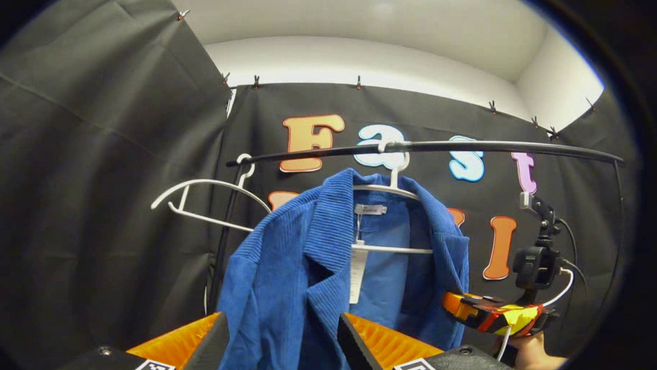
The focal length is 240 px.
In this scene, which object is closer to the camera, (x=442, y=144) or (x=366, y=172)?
(x=442, y=144)

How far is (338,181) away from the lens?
292 millimetres

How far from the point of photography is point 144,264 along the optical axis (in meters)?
0.513

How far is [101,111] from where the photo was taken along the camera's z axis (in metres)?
0.333

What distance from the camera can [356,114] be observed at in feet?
3.275

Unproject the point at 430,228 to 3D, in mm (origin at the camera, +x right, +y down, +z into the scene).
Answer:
(152, 68, 313)

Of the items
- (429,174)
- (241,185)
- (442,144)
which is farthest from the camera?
(429,174)

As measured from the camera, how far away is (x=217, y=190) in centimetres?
92.7

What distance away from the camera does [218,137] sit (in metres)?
0.981

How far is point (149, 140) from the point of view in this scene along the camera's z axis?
54.2cm

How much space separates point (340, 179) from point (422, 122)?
867mm

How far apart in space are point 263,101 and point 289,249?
1013 millimetres

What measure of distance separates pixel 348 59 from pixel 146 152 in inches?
70.51

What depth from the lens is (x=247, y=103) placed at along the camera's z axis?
1.059 m

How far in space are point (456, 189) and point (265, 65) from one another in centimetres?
173.6

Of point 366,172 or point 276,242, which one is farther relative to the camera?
point 366,172

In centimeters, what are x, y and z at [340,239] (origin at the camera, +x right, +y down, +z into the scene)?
(1.5, 6.9, 25.5)

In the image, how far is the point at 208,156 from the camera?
0.903 meters

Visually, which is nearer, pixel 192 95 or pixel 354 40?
pixel 192 95

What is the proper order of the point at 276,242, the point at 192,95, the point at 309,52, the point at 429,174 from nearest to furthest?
the point at 276,242
the point at 192,95
the point at 429,174
the point at 309,52

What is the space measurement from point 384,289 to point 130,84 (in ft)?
2.641

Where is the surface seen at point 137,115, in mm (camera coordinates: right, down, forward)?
(-531, -251, 472)

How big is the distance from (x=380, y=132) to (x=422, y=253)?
75.3 centimetres
